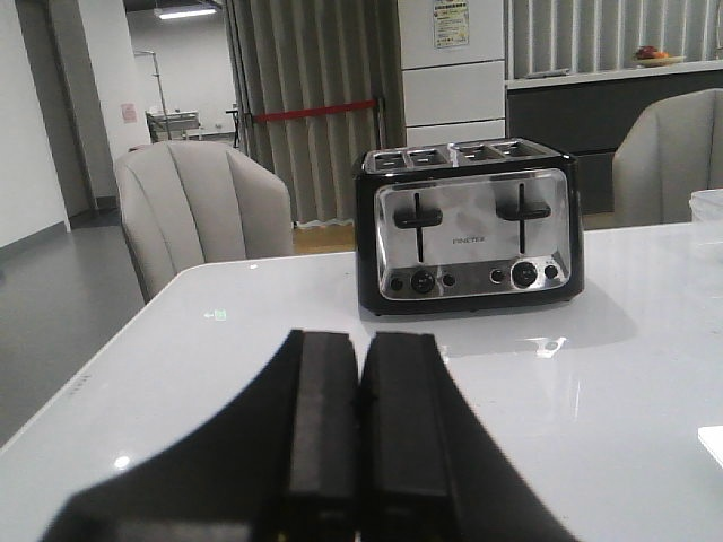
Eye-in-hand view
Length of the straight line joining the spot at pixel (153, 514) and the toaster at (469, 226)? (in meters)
0.577
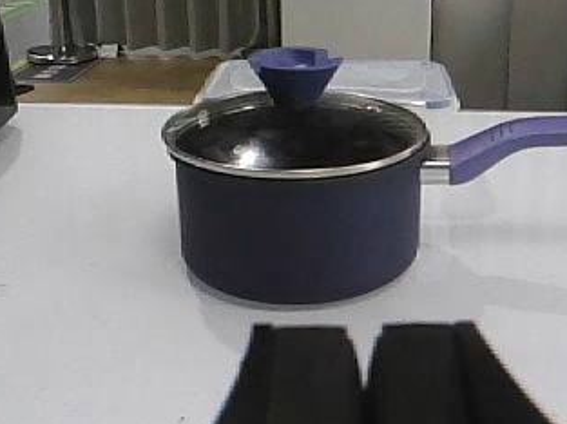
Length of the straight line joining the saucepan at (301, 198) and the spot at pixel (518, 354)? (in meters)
0.149
